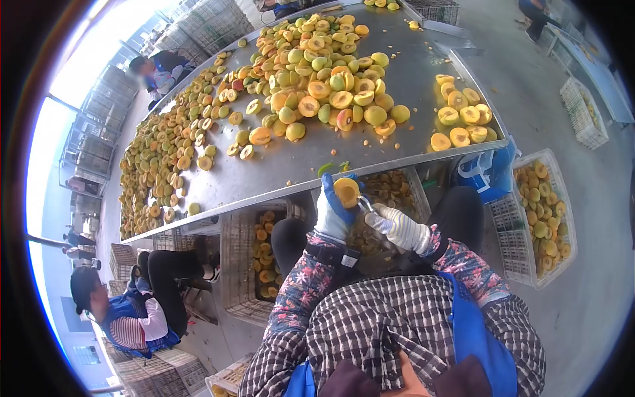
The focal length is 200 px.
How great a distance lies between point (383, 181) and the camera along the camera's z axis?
75.8 cm

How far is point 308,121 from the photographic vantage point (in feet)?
2.014

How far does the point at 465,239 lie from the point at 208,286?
1382 millimetres

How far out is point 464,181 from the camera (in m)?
0.622

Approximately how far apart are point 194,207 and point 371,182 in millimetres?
703

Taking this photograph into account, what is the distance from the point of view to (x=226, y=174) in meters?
0.663

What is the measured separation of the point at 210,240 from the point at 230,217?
1.546 ft

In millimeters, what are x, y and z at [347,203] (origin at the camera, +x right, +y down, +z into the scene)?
(22, -4, 429)

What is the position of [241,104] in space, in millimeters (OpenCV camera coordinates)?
(-404, -426, 712)

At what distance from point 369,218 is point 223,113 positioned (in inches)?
31.11

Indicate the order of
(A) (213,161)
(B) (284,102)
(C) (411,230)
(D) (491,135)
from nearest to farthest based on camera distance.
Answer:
(C) (411,230) < (D) (491,135) < (B) (284,102) < (A) (213,161)

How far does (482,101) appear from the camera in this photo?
1.481 feet

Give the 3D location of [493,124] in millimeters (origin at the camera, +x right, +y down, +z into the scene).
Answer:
(468, -243, 437)

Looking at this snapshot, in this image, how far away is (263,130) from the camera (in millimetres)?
586

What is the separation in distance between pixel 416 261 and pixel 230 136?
0.793 m

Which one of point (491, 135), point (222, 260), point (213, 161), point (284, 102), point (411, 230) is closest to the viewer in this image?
point (411, 230)

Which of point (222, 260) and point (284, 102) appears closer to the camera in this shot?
point (284, 102)

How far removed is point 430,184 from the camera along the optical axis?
2.849 feet

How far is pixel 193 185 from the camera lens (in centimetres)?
69.5

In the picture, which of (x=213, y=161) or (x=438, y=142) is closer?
(x=438, y=142)

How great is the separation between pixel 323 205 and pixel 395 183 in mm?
428

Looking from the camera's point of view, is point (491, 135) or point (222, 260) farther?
point (222, 260)

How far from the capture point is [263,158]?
63.5 centimetres
